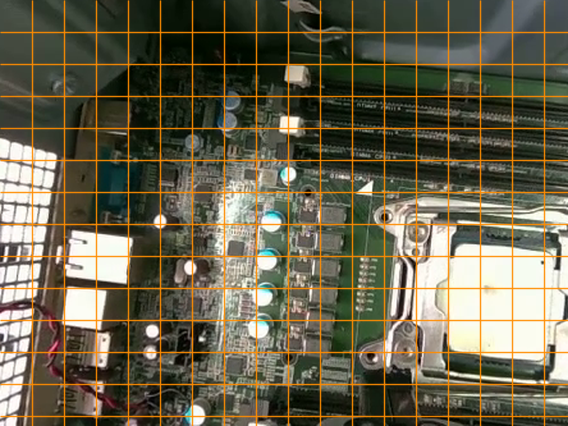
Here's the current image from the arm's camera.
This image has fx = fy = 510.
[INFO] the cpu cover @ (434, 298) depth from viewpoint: 19.3 centimeters
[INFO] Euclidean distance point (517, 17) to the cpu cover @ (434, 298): 10.5 centimeters
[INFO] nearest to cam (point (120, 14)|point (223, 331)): Point (120, 14)
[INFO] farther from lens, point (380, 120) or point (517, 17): Point (380, 120)
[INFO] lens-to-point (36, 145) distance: 16.8 centimeters
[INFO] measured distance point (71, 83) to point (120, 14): 2.5 centimeters
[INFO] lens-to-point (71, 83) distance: 15.0 centimeters
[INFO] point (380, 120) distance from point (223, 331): 10.6 centimeters
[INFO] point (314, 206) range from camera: 20.6 centimeters
